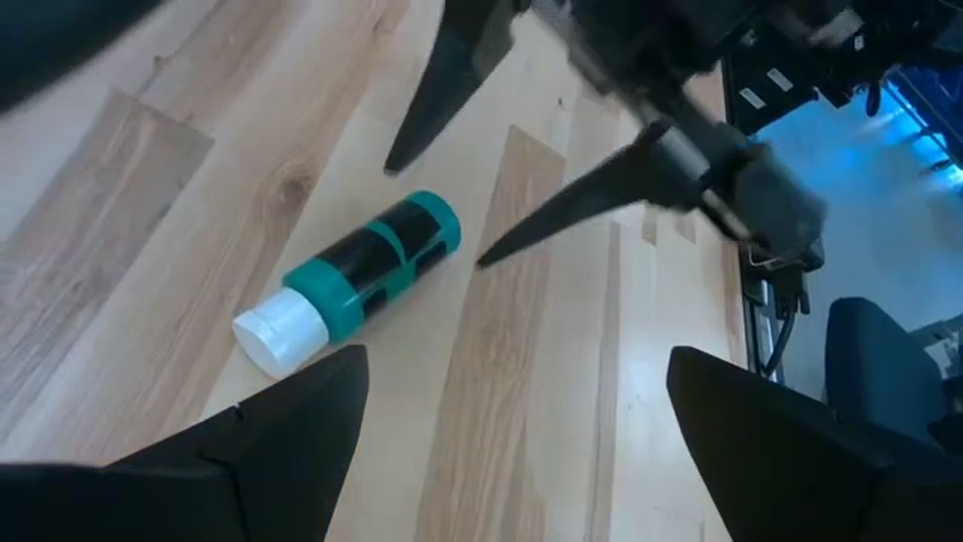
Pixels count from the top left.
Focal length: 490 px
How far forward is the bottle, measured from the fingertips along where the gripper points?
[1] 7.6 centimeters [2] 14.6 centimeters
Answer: [1]
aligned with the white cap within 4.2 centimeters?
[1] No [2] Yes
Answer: [1]
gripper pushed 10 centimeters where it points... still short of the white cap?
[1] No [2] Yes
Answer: [1]
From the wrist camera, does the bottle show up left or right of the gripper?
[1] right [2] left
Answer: [2]
